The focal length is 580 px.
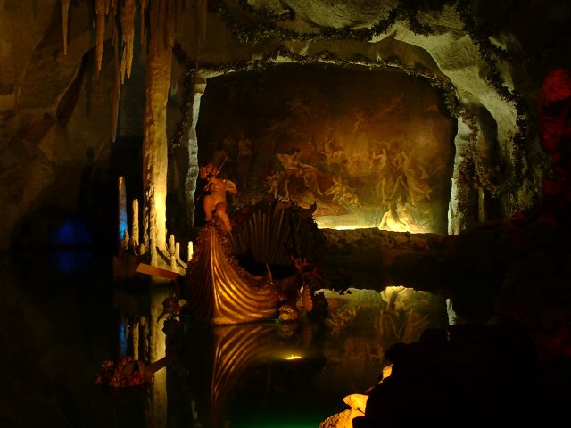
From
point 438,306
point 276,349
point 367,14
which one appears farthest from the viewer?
point 367,14

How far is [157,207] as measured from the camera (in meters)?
9.59

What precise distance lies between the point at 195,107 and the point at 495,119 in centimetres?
697

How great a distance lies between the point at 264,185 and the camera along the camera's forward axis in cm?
1415

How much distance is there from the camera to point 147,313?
7.30 metres

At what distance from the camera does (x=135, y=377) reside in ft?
14.4

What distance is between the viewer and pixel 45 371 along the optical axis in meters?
4.89

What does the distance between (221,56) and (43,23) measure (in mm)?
3966

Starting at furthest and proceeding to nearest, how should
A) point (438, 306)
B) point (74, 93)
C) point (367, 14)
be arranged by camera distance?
point (74, 93), point (367, 14), point (438, 306)

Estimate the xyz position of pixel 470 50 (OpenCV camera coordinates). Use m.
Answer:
(3.81, -3.37, 11.90)

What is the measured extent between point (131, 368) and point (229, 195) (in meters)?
10.1

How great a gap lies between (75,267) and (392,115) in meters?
8.26

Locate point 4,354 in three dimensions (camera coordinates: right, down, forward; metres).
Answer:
(-2.61, 1.31, 5.38)

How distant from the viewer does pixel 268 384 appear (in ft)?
15.0

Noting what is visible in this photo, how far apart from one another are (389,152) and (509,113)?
10.3 ft

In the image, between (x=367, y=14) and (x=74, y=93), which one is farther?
(x=74, y=93)

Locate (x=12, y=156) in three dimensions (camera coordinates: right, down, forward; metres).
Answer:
(-6.27, -1.32, 13.29)

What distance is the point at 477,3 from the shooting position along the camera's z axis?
34.0ft

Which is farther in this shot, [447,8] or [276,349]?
[447,8]

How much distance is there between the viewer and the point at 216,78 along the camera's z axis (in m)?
14.3

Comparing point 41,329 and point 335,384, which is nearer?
point 335,384

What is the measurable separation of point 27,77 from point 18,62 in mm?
1098

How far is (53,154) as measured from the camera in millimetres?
14289
